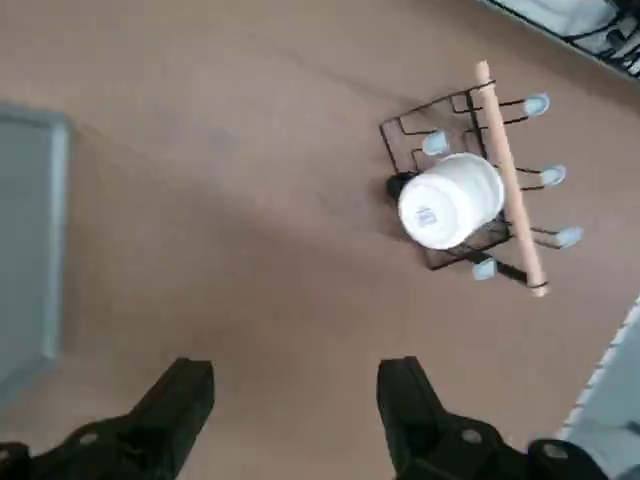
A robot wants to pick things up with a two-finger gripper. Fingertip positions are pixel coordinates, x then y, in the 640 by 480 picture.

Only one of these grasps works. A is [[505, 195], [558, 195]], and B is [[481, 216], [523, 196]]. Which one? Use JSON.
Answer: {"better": "B", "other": "finger_hits_object"}

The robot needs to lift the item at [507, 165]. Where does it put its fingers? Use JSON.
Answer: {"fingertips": [[480, 206], [519, 183]]}

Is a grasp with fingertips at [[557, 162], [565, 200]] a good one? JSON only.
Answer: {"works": false, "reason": "slips"}

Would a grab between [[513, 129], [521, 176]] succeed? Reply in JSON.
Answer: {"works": false, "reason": "finger_hits_object"}

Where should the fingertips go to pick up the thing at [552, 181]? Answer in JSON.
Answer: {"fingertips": [[532, 158], [539, 192]]}

